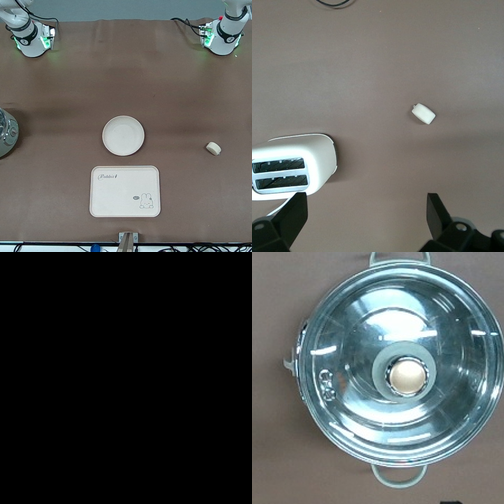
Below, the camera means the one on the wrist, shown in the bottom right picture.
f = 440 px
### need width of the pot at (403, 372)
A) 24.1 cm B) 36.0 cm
A

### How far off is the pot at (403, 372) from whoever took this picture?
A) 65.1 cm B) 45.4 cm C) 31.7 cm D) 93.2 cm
B

